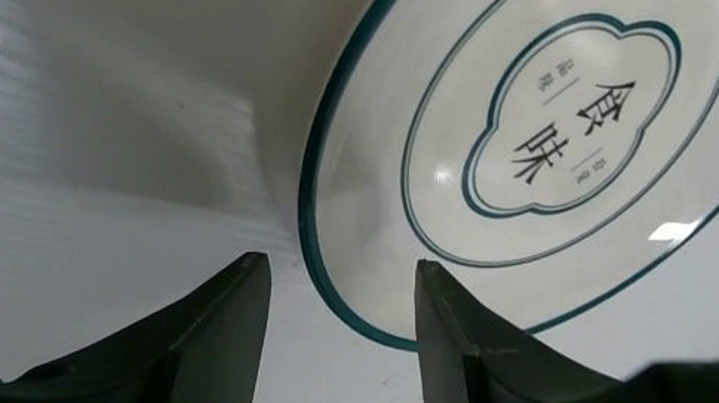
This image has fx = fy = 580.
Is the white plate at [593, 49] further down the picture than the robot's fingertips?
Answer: no
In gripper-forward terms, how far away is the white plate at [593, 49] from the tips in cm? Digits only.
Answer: 5.9
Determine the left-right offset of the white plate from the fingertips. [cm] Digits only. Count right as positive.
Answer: +7.2
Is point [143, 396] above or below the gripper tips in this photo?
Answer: below
